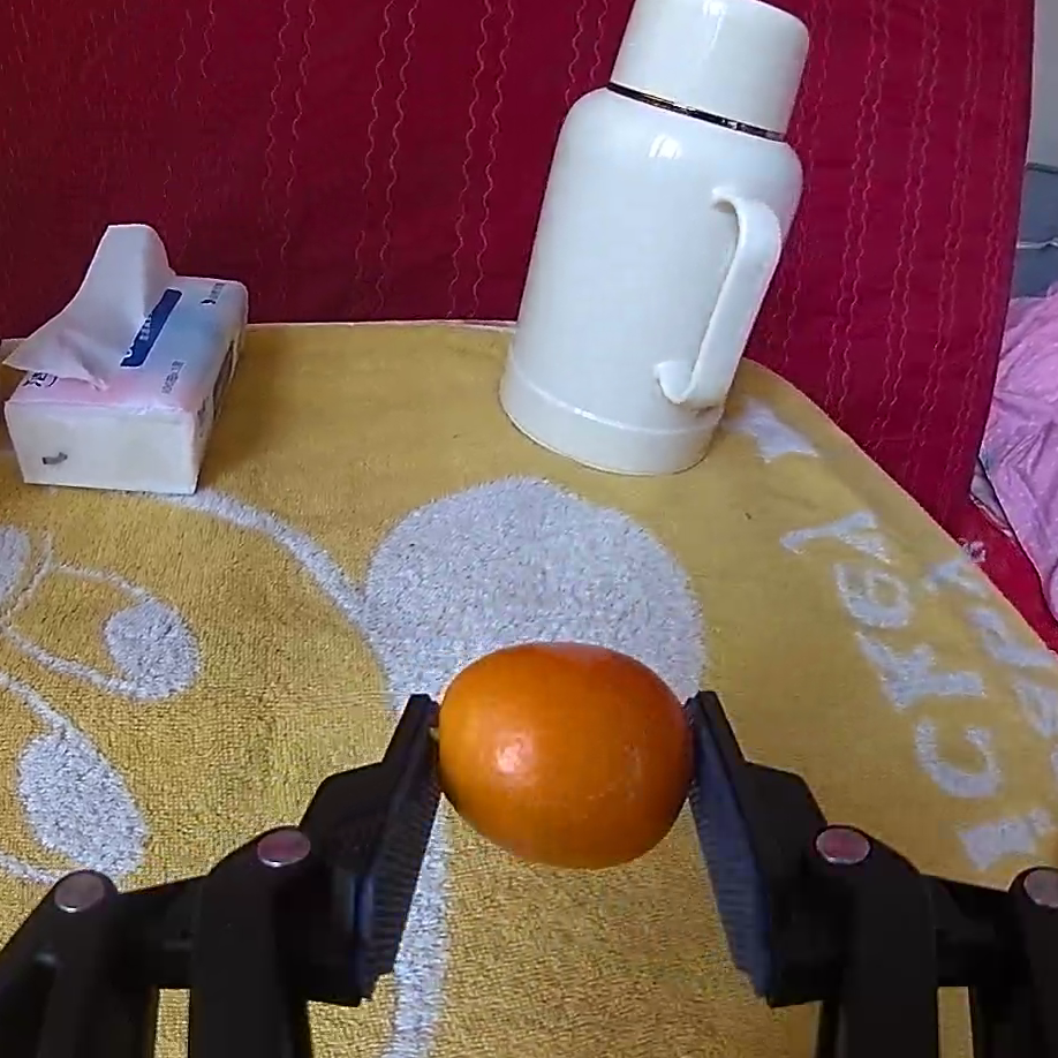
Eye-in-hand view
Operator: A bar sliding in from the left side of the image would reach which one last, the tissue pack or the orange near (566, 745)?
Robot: the orange
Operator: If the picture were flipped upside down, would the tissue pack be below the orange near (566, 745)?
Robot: yes
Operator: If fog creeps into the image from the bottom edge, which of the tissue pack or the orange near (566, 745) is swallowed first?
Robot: the orange
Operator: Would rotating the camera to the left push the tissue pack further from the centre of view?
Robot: no
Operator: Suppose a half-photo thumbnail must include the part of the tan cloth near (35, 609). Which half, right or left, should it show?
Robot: left
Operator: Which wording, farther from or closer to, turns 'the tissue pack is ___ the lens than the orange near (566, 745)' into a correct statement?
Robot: farther from
